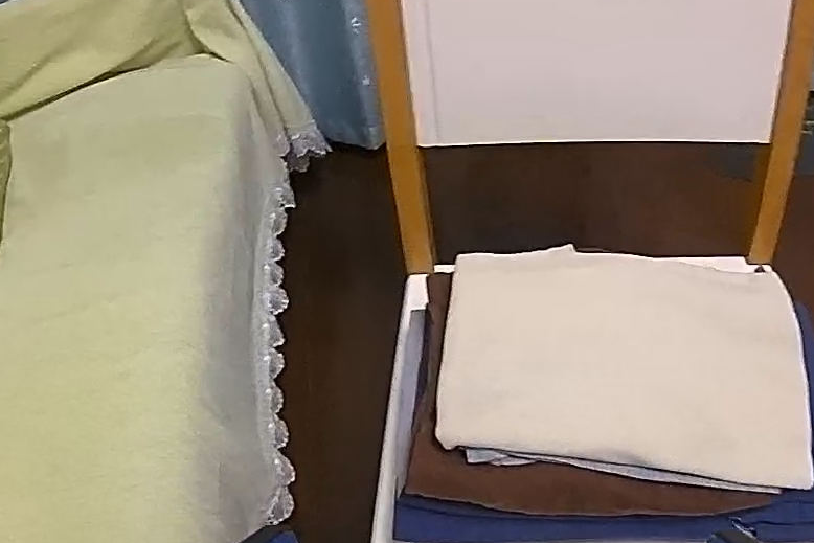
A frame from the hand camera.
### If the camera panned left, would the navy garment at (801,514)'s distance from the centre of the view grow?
Yes

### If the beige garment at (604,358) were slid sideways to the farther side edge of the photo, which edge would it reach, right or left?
Left

